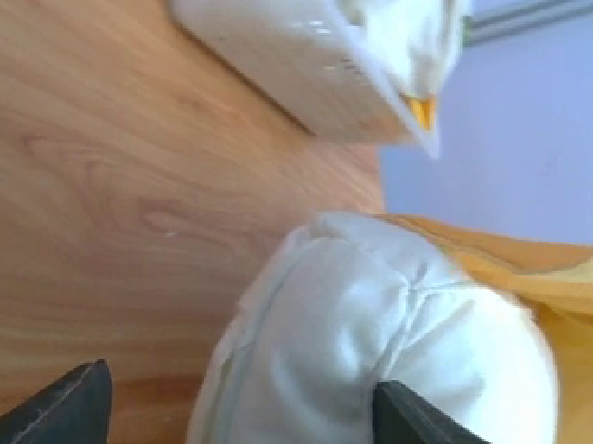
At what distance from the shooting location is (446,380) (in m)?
0.149

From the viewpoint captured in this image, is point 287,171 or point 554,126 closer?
point 287,171

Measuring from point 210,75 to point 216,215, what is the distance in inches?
3.89

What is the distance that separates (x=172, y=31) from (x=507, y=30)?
624mm

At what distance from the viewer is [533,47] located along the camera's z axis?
0.916m

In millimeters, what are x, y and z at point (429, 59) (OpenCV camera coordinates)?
(90, -110, 487)

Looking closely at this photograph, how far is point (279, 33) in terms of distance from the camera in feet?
1.356

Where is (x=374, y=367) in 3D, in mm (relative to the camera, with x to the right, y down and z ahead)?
(17, 31, 145)

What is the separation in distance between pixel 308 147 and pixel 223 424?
1.639 feet

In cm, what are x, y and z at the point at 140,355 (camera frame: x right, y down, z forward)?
(-7.7, 6.6, 32.5)

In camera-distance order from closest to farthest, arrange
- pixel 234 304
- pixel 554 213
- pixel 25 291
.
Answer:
pixel 25 291 → pixel 234 304 → pixel 554 213

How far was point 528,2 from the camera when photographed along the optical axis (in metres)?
0.907

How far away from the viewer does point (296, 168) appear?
0.591 metres

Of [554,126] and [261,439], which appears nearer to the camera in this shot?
[261,439]

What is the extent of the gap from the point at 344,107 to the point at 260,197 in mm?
96

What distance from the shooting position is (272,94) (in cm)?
53.4

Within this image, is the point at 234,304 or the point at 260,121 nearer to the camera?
the point at 234,304

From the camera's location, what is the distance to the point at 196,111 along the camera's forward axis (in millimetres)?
434

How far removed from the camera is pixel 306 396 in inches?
5.66

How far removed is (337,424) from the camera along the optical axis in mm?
142

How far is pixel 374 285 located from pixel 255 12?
0.280m

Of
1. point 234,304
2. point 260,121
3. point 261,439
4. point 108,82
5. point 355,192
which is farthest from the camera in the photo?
point 355,192

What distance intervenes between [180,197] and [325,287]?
9.99 inches
